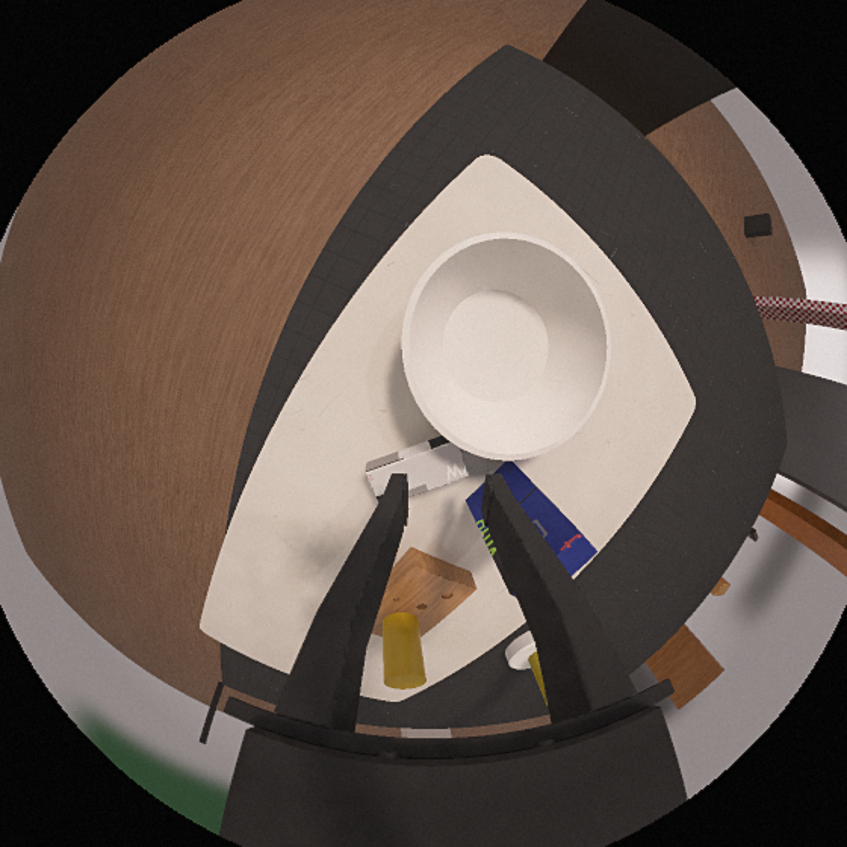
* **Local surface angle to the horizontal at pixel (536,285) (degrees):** 53
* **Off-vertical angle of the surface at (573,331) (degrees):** 35
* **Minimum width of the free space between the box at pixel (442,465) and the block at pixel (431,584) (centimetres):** 5
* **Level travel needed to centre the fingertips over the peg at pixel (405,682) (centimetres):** 15
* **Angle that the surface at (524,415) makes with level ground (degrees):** 53
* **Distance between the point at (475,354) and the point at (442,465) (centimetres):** 7
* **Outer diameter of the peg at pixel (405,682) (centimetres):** 3
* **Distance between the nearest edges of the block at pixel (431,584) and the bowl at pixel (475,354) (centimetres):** 10
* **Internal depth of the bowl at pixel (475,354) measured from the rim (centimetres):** 4
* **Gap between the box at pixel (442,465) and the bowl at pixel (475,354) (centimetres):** 1
